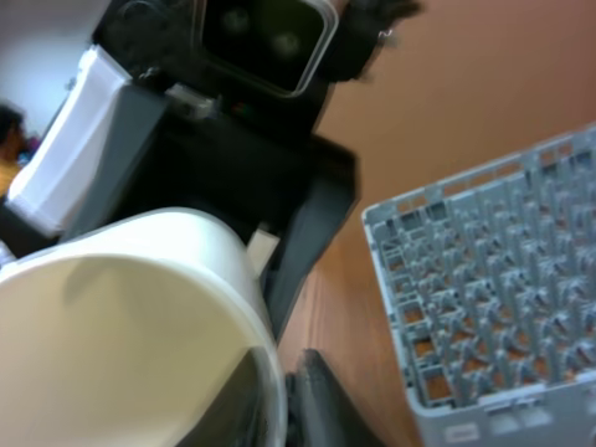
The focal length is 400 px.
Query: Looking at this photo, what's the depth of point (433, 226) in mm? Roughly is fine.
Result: 837 mm
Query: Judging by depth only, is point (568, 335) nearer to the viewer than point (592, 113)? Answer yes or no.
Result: Yes
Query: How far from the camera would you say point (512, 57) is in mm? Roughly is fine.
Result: 810 mm
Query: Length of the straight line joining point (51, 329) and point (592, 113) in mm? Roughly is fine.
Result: 1059 mm
